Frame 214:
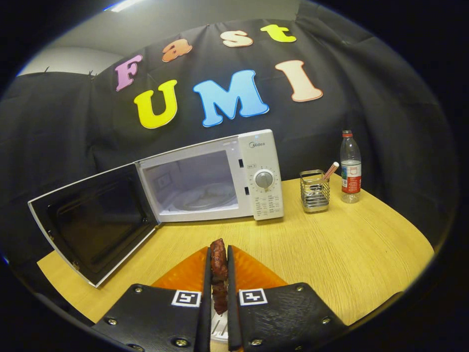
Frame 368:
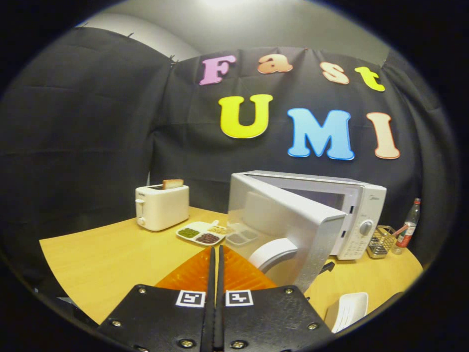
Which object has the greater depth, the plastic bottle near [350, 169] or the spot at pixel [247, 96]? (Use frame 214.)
spot at pixel [247, 96]
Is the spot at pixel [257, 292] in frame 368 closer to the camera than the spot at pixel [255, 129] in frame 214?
Yes
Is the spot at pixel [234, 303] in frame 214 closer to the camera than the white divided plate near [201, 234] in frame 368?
Yes
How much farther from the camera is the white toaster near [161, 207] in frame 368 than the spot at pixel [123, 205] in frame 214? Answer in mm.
164
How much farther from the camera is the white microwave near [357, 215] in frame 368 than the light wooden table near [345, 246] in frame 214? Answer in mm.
71
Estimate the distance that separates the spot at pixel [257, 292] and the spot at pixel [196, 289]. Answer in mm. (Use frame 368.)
36
